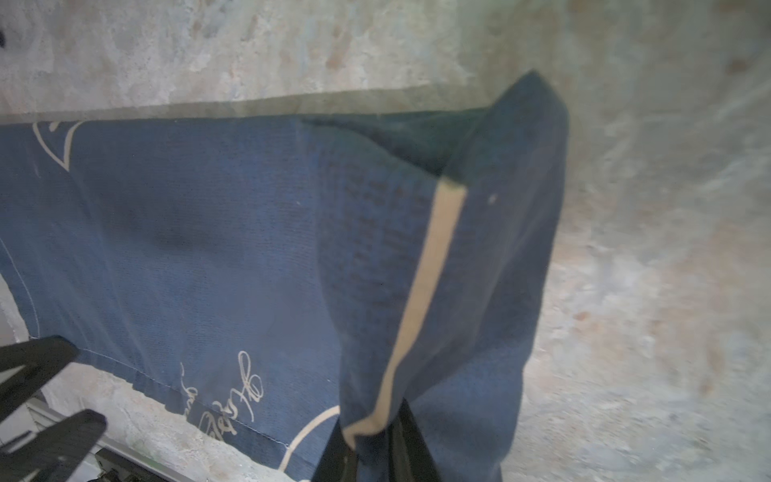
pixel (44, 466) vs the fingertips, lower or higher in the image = Lower
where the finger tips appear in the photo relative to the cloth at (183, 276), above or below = Below
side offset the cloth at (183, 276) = Left by 0.140 meters
